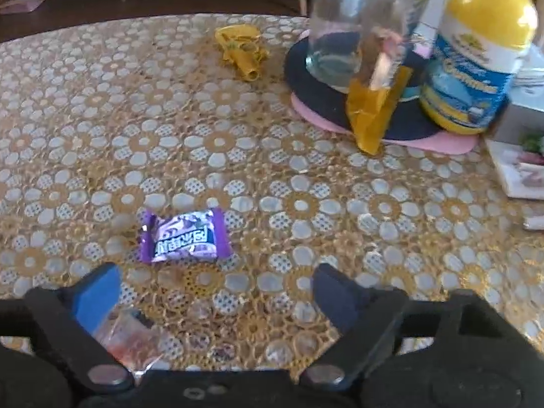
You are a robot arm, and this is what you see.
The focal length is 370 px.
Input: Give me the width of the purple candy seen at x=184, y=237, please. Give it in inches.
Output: Close to 0.9 inches.
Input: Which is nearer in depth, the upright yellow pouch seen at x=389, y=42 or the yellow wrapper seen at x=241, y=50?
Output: That would be the upright yellow pouch.
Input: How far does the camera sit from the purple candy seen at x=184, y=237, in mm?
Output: Somewhere near 179 millimetres.
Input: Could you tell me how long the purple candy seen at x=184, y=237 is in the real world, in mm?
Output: My estimate is 44 millimetres.
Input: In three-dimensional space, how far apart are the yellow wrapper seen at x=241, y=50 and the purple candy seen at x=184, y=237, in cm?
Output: approx 17.0 centimetres
